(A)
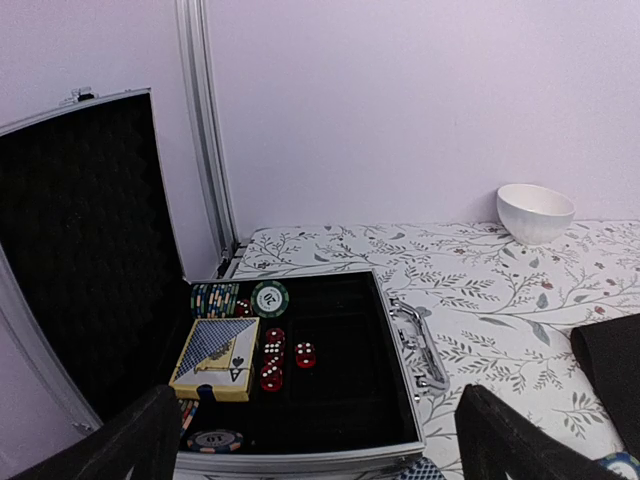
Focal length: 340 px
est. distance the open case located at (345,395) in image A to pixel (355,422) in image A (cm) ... 2.7
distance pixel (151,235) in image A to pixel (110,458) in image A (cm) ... 23.8
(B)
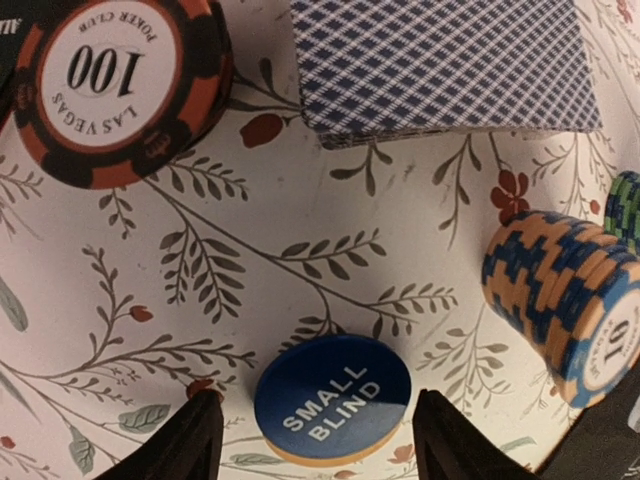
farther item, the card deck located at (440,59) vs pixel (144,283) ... pixel (144,283)
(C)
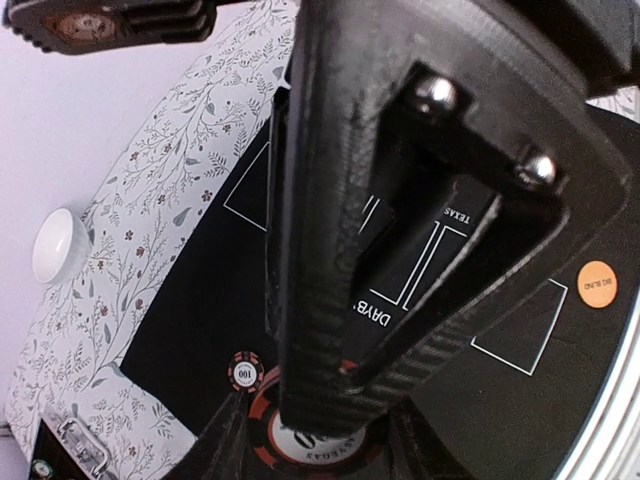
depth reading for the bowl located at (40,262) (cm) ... 41.8
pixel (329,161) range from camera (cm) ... 4.0
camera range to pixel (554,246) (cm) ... 4.8
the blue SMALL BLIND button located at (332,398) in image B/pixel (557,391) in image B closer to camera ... blue SMALL BLIND button located at (332,398) in image B
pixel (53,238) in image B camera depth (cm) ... 7.7
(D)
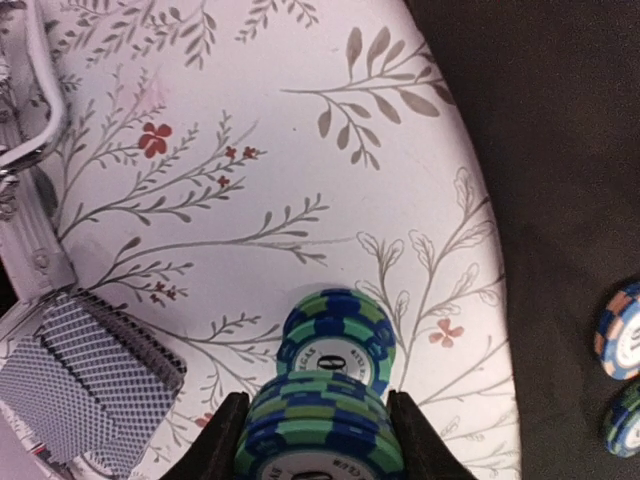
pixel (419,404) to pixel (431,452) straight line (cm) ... 6.6
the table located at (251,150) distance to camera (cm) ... 10.9
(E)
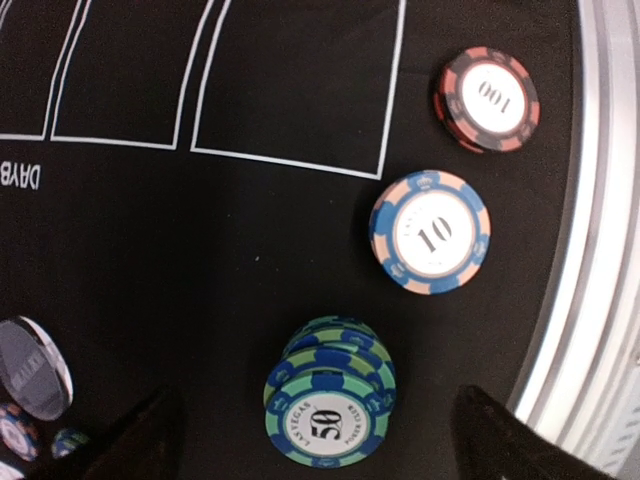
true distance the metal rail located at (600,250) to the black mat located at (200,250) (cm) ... 17.4
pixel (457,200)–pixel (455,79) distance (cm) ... 4.4
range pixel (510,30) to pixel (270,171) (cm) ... 11.7
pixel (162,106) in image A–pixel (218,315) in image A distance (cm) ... 24.1
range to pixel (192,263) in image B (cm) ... 8.6
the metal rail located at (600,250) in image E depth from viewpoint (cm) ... 11.9
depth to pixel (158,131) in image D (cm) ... 11.2
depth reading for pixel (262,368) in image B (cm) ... 9.5
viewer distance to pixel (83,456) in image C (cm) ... 33.0
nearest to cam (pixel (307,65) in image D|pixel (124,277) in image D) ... pixel (307,65) in image D
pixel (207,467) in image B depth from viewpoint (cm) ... 7.8
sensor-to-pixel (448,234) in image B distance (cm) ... 9.6
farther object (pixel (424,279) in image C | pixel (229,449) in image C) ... pixel (424,279) in image C
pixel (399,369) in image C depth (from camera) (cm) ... 5.6
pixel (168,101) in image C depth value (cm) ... 52.5
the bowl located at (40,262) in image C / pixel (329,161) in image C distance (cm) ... 58.3
